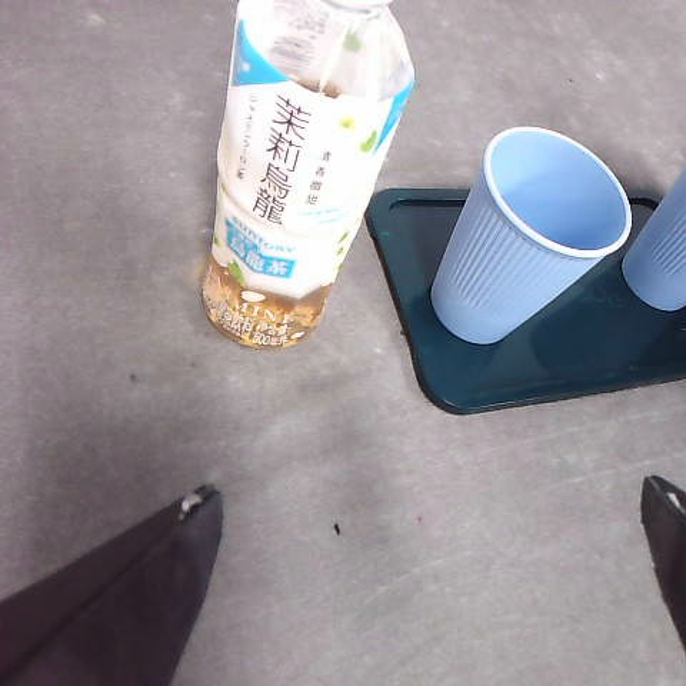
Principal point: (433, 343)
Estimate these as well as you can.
How far and in which direction is the bottle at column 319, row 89 from the gripper's fingertips? Give it as x, y, z in millimetres using camera axes x right, y down, z forward.
(-39, -115, 95)
